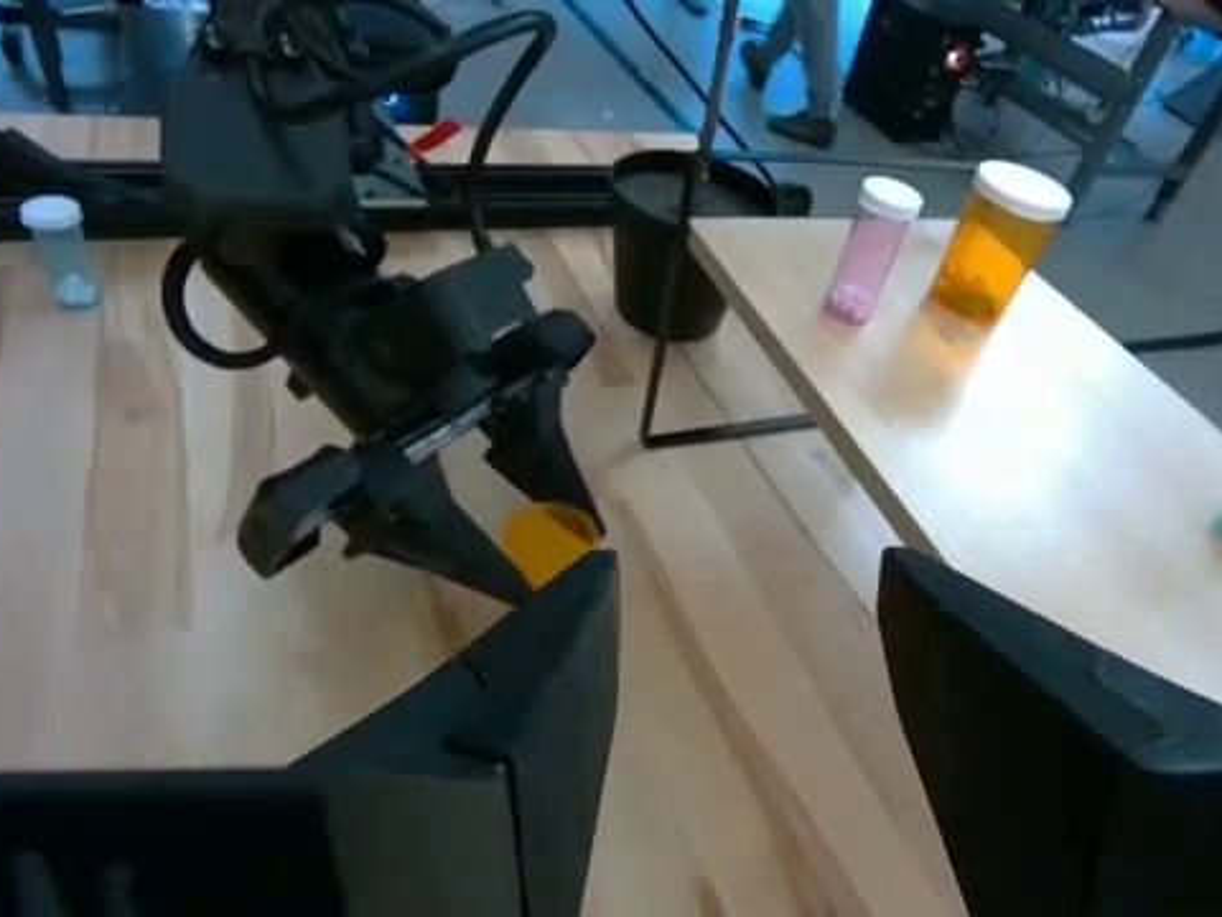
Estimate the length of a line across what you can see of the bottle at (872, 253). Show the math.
True size ≈ 6.4 cm
Opposite edges: (849, 323), (896, 183)
Apparent size = √((896 - 849)² + (323 - 183)²) = 148 px
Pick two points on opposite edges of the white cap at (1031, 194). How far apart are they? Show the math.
True size ≈ 4.5 cm
Opposite edges: (975, 173), (1070, 210)
Apparent size = √((1070 - 975)² + (210 - 173)²) = 102 px
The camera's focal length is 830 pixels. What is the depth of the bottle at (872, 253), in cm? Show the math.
Depth = focal length × true size / apparent size = 830 × 6.4 / 148 = 35.9 cm
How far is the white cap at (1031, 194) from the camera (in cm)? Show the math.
Depth = focal length × true size / apparent size = 830 × 4.5 / 102 = 36.6 cm
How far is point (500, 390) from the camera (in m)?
0.37
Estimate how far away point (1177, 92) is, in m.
3.77
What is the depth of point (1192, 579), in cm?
30.1
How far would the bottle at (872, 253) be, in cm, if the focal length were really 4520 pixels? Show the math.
Depth = focal length × true size / apparent size = 4520 × 6.4 / 148 = 195.5 cm
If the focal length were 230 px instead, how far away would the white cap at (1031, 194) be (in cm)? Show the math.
Depth = focal length × true size / apparent size = 230 × 4.5 / 102 = 10.1 cm
